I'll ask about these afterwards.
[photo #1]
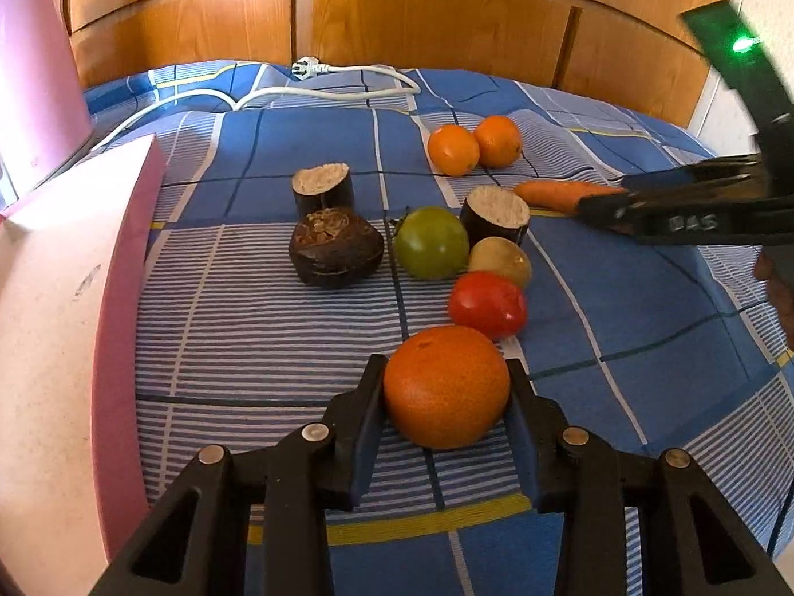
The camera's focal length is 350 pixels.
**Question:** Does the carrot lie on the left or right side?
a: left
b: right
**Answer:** b

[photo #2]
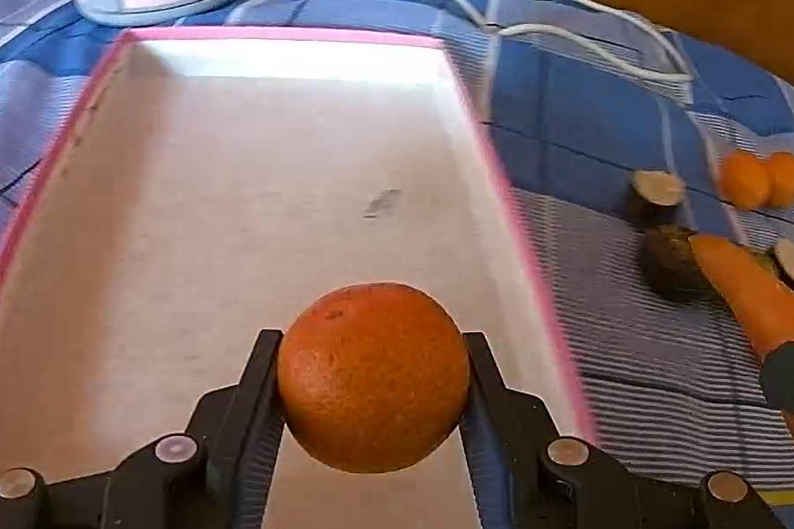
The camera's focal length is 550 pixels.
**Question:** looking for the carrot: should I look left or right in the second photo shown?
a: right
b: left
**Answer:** a

